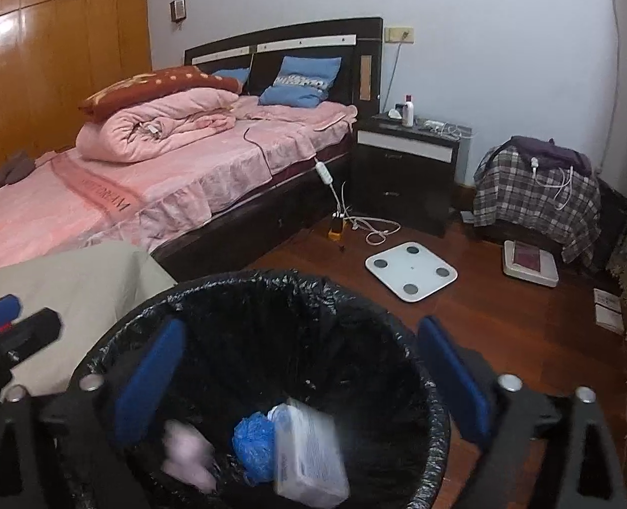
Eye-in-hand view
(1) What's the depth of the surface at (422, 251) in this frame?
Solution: 1.23 m.
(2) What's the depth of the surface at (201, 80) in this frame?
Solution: 1.11 m.
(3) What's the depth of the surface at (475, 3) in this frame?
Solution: 0.94 m.
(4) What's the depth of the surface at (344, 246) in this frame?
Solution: 1.32 m.
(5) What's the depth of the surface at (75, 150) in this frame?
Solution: 1.51 m.
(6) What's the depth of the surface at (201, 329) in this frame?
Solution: 0.33 m.
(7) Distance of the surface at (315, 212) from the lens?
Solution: 1.44 m.
